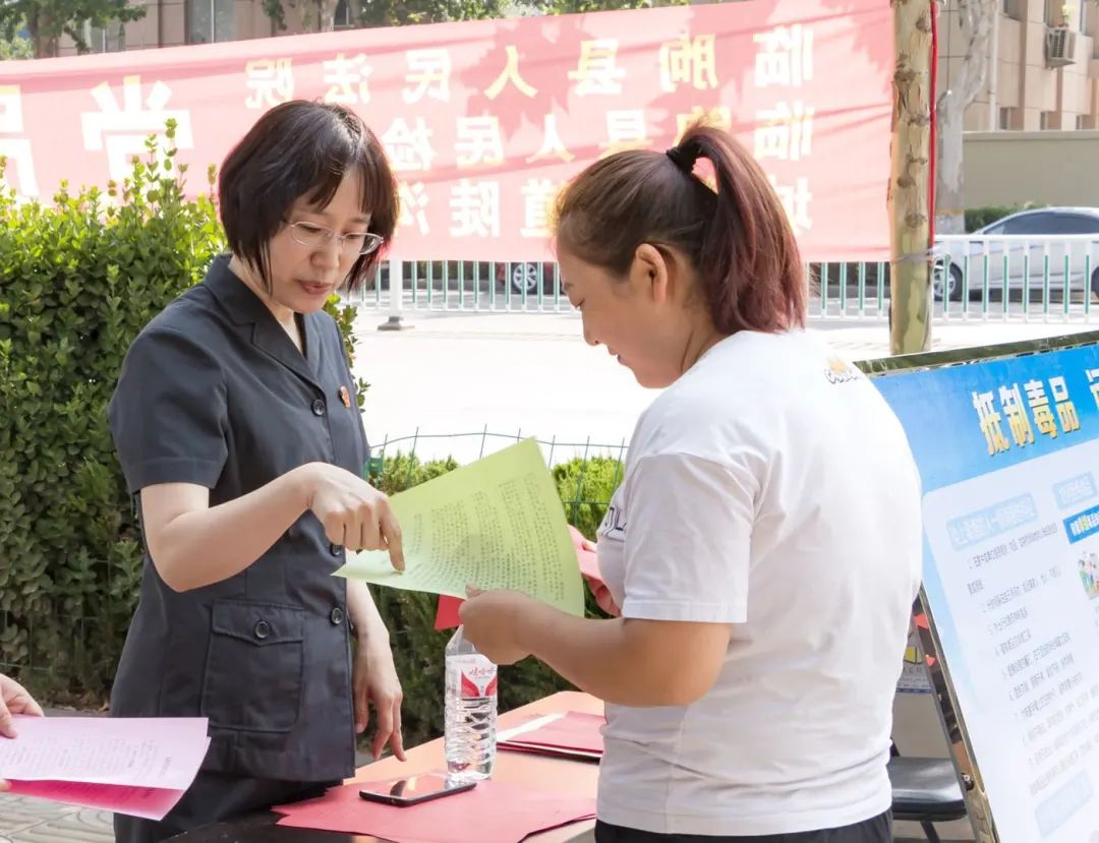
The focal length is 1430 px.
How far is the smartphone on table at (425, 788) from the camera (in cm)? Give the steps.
Edges: (372, 802), (475, 781)
True span ≈ 14.2 cm
Span in the image = √((475 − 372)² + (802 − 781)²) = 105 px
Distance from the camera = focal length × true span / span in the image = 1430 × 14.2 / 105 = 193.4 cm
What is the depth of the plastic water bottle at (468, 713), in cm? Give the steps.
Edges: (461, 626), (461, 781)
True span ≈ 23.5 cm
Span in the image = 781 − 626 = 155 px
Distance from the camera = focal length × true span / span in the image = 1430 × 23.5 / 155 = 216.8 cm
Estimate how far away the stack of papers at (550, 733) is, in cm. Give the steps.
Edges: (497, 732), (603, 746)
True span ≈ 16.9 cm
Span in the image = √((603 − 497)² + (746 − 732)²) = 107 px
Distance from the camera = focal length × true span / span in the image = 1430 × 16.9 / 107 = 225.9 cm
